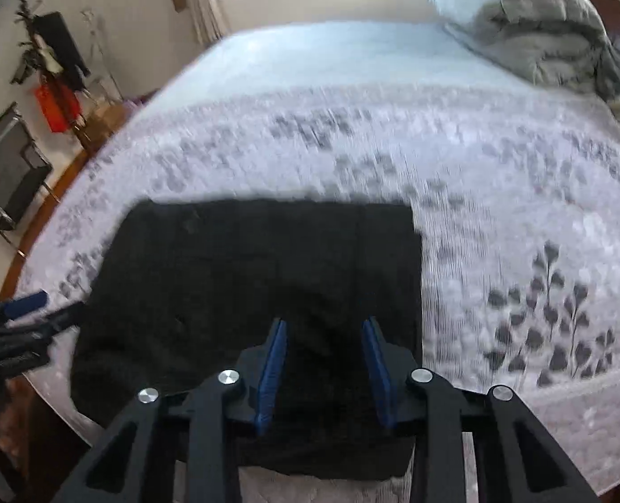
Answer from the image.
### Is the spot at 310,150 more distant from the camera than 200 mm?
yes

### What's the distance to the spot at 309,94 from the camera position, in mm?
558

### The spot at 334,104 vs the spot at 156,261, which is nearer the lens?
spot at 156,261

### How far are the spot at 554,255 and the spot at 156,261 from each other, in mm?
423

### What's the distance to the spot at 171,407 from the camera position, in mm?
64

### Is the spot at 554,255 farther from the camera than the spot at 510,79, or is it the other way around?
spot at 510,79

